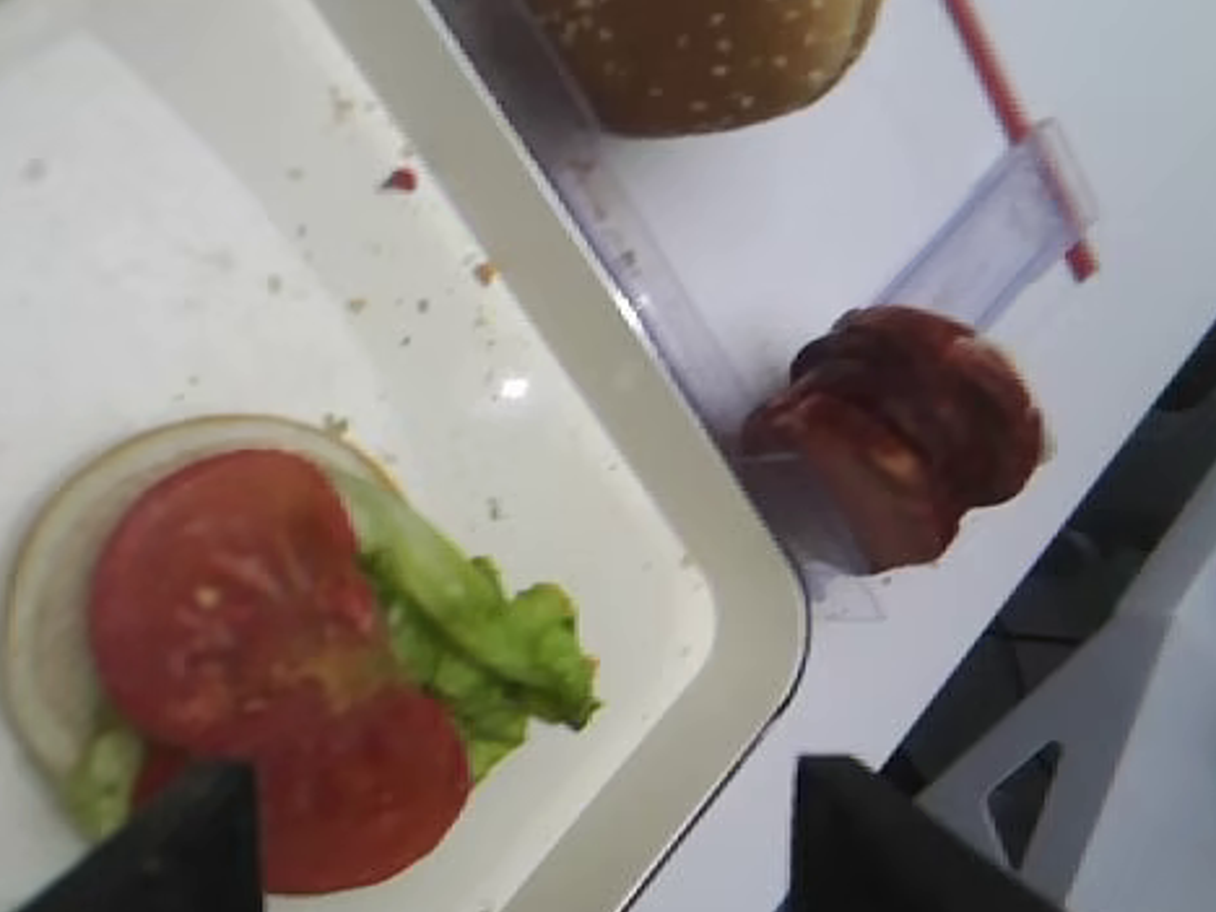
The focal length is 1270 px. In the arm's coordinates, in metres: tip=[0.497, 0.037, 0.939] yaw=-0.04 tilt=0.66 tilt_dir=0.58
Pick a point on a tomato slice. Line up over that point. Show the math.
Tomato slice: at (237, 627)
Going straight down, the gripper lands at: (148, 713)
Offset right in the picture ≈ 0.014 m
Offset up in the picture ≈ 0.015 m
Picture right, in the arm's axes = (cos(yaw), sin(yaw)) = (cos(-0.04), sin(-0.04)) = (0.999, -0.040)
Picture up, in the arm's axes = (-sin(yaw), cos(yaw)) = (0.040, 0.999)
Move = offset right * picture right + offset up * picture up = 0.014 * (0.999, -0.040) + 0.015 * (0.040, 0.999) = (0.015, 0.014) m
New position = tip + move = (0.497, 0.037) + (0.015, 0.014) = (0.512, 0.051) m
Length of the move = sqrt(0.015^2 + 0.014^2) = 0.021 m
Lined up before the move (within 0.02 m)? 0.021 >= 0.02, so no
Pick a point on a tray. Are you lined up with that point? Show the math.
Tray: at (92, 219)
Going straight down, the gripper lands at: (148, 713)
Offset right in the picture ≈ -0.002 m
Offset up in the picture ≈ 0.093 m
Picture right, in the arm's axes = (cos(yaw), sin(yaw)) = (cos(-0.04), sin(-0.04)) = (0.999, -0.040)
Picture up, in the arm's axes = (-sin(yaw), cos(yaw)) = (0.040, 0.999)
Move = offset right * picture right + offset up * picture up = -0.002 * (0.999, -0.040) + 0.093 * (0.040, 0.999) = (0.002, 0.093) m
New position = tip + move = (0.497, 0.037) + (0.002, 0.093) = (0.499, 0.130) m
Length of the move = sqrt(0.002^2 + 0.093^2) = 0.093 m
Lined up (within 0.02 m)? 0.093 >= 0.02, so no
